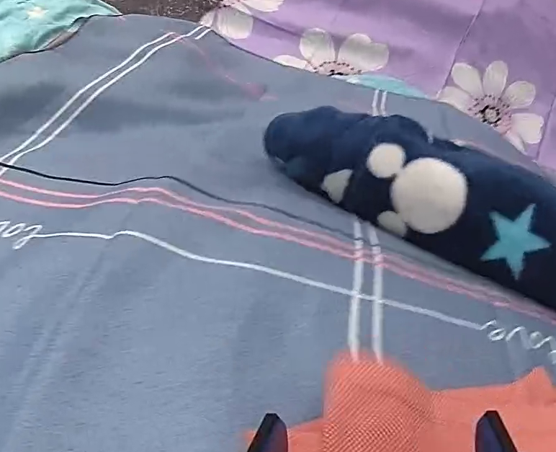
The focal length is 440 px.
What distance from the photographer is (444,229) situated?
12.83 inches

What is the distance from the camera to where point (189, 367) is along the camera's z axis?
0.178 metres

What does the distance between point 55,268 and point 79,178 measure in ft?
0.327

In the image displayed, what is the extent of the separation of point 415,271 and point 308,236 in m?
0.074

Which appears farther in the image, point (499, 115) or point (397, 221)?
point (499, 115)

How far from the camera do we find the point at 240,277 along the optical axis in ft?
0.749

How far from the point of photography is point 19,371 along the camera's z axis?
0.163m

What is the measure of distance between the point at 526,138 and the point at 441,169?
0.652m

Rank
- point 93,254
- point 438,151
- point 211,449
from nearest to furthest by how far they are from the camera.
point 211,449
point 93,254
point 438,151

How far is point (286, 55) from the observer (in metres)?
0.802

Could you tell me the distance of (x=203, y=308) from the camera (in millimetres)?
206

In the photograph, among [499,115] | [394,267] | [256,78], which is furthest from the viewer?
[499,115]

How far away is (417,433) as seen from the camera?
6.25 inches

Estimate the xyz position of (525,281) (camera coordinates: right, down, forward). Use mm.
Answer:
(188, 38, 297)

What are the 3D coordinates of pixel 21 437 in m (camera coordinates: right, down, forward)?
(-0.109, 0.075, 0.140)

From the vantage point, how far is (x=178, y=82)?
1.517ft

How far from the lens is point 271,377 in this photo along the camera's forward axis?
0.591 feet

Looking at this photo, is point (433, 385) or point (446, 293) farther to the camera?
point (446, 293)

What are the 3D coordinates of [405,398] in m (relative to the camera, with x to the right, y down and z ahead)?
(0.052, 0.072, 0.170)

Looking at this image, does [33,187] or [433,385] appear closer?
[433,385]

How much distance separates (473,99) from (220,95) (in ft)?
1.901

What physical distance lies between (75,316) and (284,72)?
0.539 metres

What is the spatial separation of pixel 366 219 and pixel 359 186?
2.8 cm
